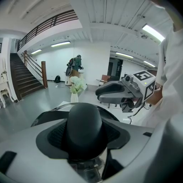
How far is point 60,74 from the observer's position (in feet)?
10.17

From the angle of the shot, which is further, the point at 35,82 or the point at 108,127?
the point at 35,82

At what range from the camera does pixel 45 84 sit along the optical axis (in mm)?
2060

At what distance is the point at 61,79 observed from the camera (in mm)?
3205

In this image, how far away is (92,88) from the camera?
3.02 metres

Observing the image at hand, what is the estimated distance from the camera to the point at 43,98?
1.40 meters

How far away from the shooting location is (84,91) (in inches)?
102.09

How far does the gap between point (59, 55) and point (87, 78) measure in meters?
2.38

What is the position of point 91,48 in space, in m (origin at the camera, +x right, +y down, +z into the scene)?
(0.076, -2.340, 2.478)

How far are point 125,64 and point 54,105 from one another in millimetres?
5946

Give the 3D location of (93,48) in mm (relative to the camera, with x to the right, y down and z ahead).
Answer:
(153, -2332, 2476)

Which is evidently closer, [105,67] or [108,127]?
[108,127]

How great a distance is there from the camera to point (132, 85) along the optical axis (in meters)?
0.16

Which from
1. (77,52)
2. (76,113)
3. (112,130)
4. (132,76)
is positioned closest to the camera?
(112,130)

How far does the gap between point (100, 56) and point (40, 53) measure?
4.42m

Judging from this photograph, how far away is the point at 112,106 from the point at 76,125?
2.17 metres

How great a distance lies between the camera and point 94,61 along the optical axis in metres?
2.74
